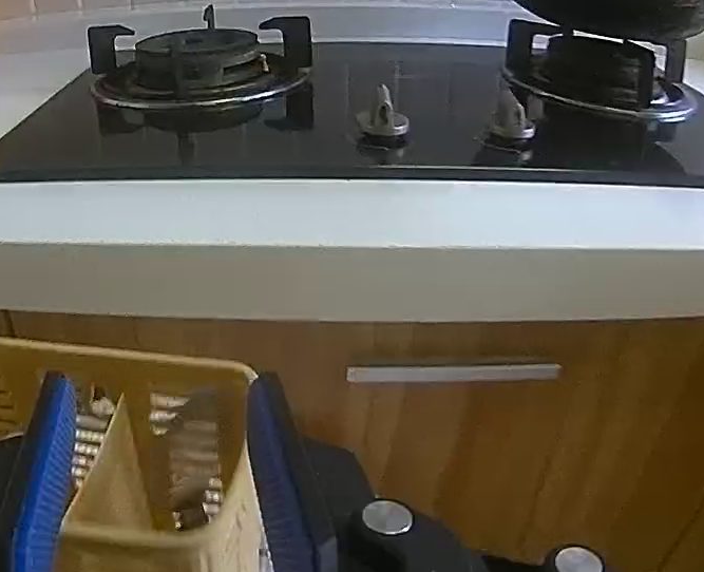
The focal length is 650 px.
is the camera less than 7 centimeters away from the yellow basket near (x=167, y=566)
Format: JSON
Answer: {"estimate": false}
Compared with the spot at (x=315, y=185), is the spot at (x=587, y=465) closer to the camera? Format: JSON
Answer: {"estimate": false}
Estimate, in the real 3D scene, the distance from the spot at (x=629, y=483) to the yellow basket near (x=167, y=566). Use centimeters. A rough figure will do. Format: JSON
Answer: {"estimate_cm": 47}
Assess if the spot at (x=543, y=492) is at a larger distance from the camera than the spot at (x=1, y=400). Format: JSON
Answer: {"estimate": true}
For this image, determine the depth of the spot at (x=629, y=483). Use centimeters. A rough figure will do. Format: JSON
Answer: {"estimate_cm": 51}
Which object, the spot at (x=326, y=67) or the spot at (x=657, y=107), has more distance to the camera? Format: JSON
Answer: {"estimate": "spot at (x=326, y=67)"}
